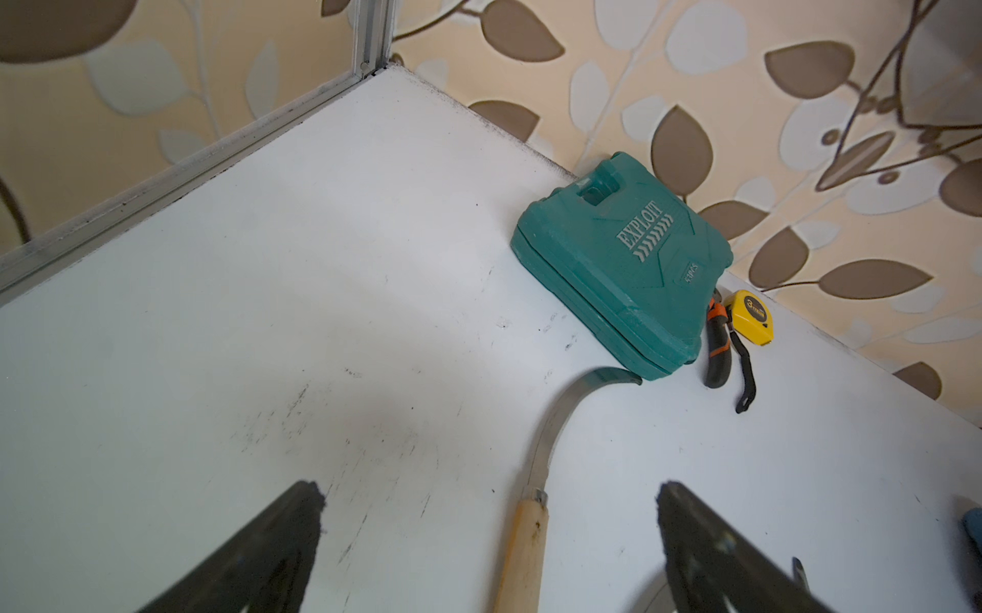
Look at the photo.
The approach-axis offset between the TCP and the teal case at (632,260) is 24 cm.
With respect to the fingers, the teal case is located on the right.
